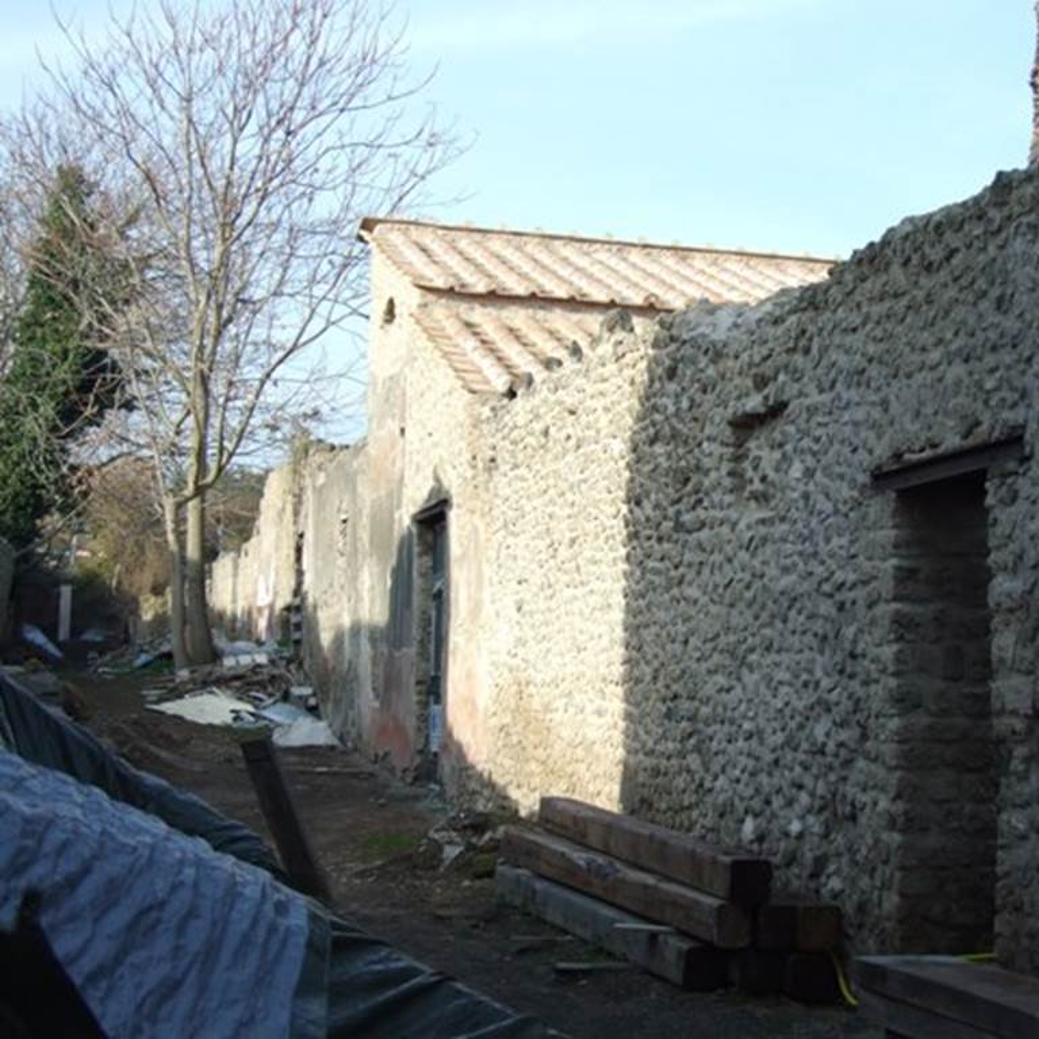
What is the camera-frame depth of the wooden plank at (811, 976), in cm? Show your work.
Edges: (781, 978), (838, 978)
Real size across the line of sight ≈ 23.4 cm
Size in the image = 838 - 781 = 57 px
Focal length ≈ 1740 px
Distance from the camera = focal length · real size / size in the image = 1740 · 23.4 / 57 = 714.3 cm
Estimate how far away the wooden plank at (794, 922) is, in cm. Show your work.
Edges: (756, 923), (843, 929)
Real size across the line of sight ≈ 36.0 cm
Size in the image = √((843 - 756)² + (929 - 923)²) = 87 px
Distance from the camera = focal length · real size / size in the image = 1740 · 36.0 / 87 = 720.0 cm
